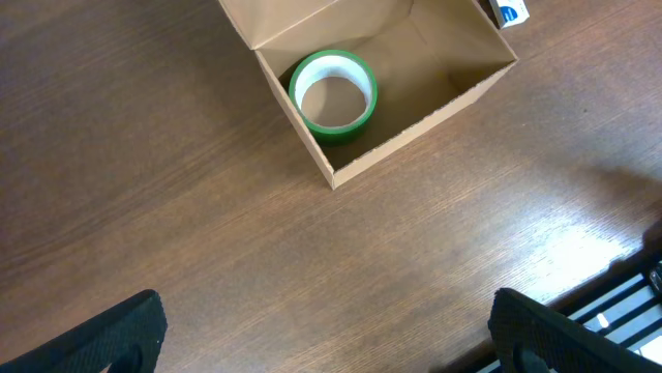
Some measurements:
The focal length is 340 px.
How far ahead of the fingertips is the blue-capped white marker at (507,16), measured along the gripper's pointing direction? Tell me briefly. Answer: Roughly 36.2cm.
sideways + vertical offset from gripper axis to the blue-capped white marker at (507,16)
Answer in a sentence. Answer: The alignment correction needed for the blue-capped white marker at (507,16) in the gripper frame is 20.2cm to the right and 8.0cm up.
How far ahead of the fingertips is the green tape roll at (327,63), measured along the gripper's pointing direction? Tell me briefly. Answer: Roughly 31.2cm.
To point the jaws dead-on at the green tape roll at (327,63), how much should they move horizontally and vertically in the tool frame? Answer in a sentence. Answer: Move the gripper 0.5cm to the left and 3.2cm up.
